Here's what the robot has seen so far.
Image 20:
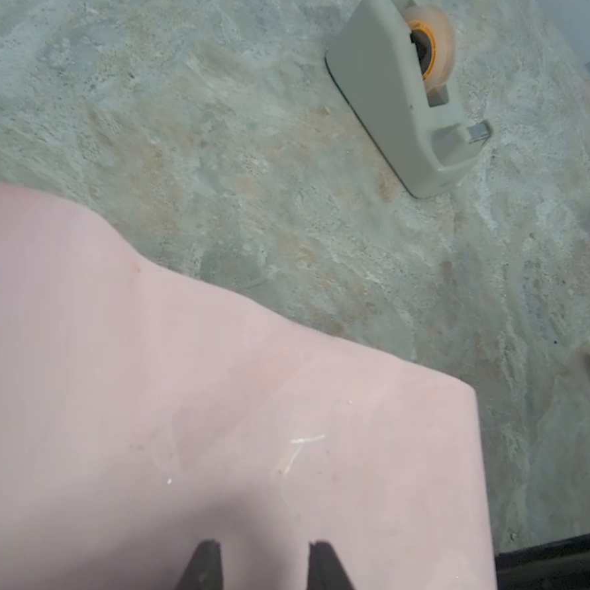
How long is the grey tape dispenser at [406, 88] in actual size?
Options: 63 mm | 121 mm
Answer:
121 mm
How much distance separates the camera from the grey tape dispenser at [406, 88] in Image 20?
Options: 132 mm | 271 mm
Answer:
271 mm
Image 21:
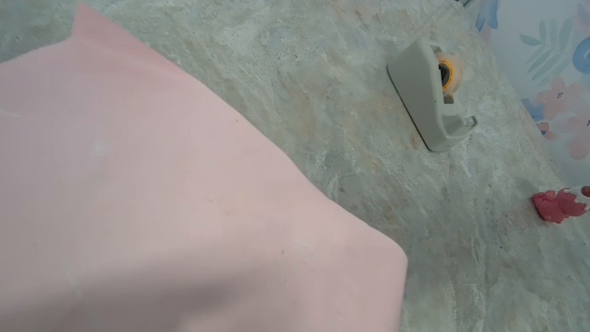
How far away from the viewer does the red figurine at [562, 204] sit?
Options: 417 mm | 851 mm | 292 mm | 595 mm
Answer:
417 mm
